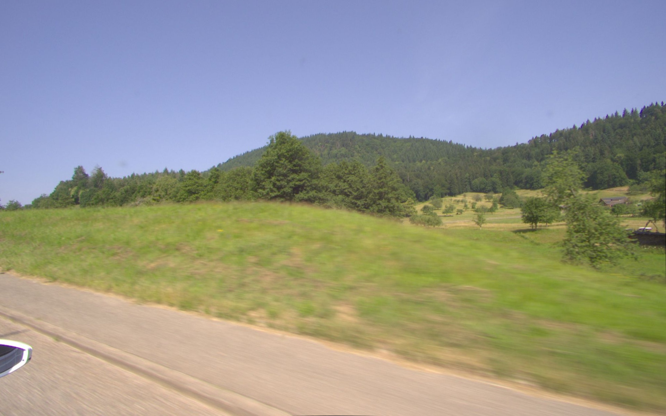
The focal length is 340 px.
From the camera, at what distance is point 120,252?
829 centimetres

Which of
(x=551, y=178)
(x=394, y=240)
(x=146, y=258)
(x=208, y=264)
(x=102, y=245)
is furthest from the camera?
(x=551, y=178)

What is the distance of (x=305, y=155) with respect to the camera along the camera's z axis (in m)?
53.1

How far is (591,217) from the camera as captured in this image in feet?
115

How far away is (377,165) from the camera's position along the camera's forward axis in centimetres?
5897

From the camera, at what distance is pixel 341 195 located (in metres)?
67.4

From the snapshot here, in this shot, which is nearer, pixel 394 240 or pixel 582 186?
pixel 394 240

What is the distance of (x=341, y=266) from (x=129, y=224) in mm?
8199

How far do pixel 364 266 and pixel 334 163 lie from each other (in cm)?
7325

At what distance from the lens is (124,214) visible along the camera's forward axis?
41.4 feet

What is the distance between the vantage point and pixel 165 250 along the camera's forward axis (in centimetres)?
780

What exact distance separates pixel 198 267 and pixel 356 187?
2260 inches

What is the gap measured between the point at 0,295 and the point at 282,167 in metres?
45.4

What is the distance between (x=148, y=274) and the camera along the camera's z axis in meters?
6.58

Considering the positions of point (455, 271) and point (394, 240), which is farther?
point (394, 240)

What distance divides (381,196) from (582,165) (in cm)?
3024

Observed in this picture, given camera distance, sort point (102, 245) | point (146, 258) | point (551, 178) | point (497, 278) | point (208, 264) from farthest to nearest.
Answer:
1. point (551, 178)
2. point (102, 245)
3. point (146, 258)
4. point (208, 264)
5. point (497, 278)

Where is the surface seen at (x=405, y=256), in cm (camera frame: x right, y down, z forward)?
(128, 72, 606)

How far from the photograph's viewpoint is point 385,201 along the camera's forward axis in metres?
58.4

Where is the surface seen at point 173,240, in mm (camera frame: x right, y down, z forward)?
(-3935, 615, 8371)

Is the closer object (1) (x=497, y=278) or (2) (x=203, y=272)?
(1) (x=497, y=278)

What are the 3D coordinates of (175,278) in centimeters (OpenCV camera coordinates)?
(-285, 111, 614)

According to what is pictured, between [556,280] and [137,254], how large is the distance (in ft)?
27.2
